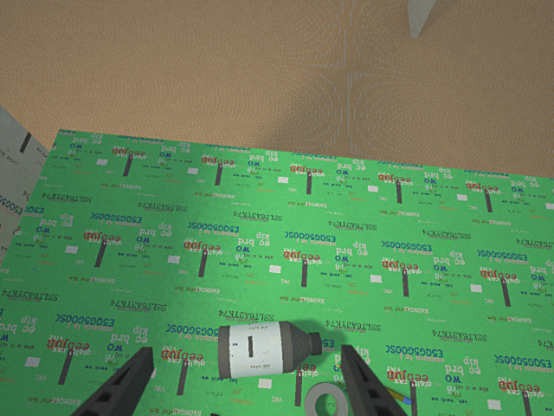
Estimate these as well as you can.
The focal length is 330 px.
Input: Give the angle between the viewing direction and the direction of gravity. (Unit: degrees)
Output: 24°
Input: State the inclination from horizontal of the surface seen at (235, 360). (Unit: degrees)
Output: 22°
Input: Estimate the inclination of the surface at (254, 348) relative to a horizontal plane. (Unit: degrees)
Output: 0°
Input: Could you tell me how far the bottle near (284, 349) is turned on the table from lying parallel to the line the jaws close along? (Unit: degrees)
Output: 4°
